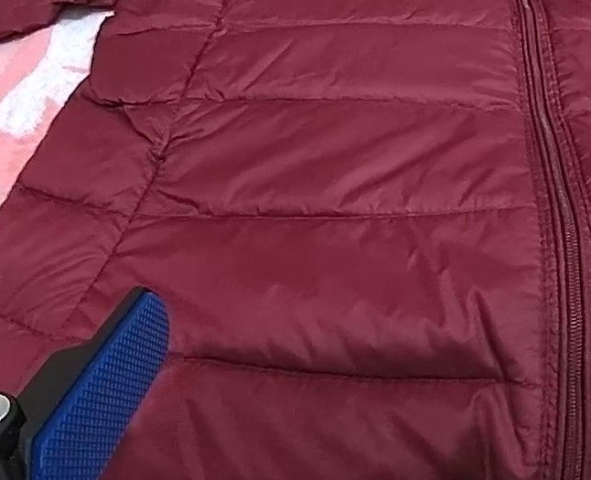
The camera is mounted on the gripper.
Find the distance between point [360, 122] and the camera. Answer in m. Roughly is fine.
=> 0.24 m
Check if point [386, 296] is closer to camera than point [81, 390]. Write 1 for yes and 0 for no.
=> 0
Next: point [155, 5] or point [529, 425], which is closer to the camera?
=> point [529, 425]
Would point [529, 285] be more than 0.08 m from the camera in this shot? Write 1 for yes and 0 for no.
=> 1
Can you tell how far point [101, 39] is from the camera? Answer in m. Roughly is fine.
=> 0.32 m
